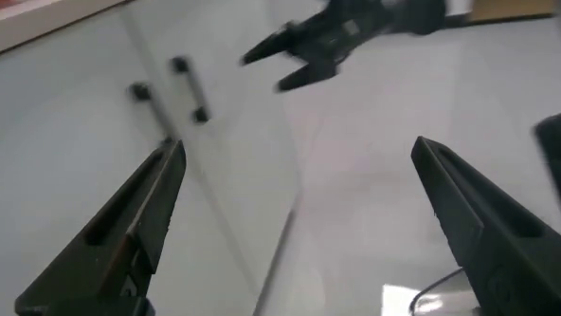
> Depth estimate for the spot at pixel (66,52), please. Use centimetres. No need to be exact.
28
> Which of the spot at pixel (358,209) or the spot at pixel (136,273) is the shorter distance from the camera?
spot at pixel (136,273)
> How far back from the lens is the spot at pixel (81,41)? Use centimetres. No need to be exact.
29
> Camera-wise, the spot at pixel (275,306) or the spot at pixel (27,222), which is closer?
spot at pixel (27,222)
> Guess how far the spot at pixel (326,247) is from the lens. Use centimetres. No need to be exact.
91
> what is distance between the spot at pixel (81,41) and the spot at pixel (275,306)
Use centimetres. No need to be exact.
73
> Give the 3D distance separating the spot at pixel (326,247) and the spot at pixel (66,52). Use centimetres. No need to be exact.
80
